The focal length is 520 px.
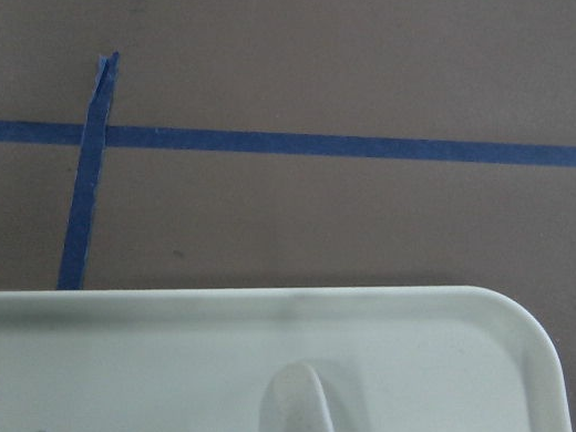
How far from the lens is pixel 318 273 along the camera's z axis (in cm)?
20.9

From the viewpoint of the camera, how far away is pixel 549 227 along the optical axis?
217mm

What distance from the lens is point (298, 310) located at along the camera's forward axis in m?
0.202

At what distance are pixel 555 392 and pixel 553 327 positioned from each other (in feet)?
0.084

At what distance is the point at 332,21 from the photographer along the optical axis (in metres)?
0.243

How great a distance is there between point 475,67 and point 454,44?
1.5 centimetres

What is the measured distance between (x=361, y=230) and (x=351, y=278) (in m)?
0.020

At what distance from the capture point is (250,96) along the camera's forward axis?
0.757ft

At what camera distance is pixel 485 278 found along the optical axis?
0.210 meters

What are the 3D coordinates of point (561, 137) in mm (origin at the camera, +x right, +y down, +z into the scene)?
(124, -35, 229)

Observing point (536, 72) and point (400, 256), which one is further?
point (536, 72)

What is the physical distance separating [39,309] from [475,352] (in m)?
0.167

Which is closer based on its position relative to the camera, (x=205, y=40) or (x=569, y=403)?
(x=569, y=403)

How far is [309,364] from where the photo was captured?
19.8cm

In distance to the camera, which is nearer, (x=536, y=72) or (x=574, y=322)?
(x=574, y=322)

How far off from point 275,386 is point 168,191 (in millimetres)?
90

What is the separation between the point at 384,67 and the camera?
0.237 metres

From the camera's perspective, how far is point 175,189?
21.8 cm

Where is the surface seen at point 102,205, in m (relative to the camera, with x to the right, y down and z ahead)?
(-0.076, -0.004, 0.215)

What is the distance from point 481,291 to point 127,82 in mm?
174

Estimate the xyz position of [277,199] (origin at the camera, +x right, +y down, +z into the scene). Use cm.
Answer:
(-0.4, -0.7, 21.8)
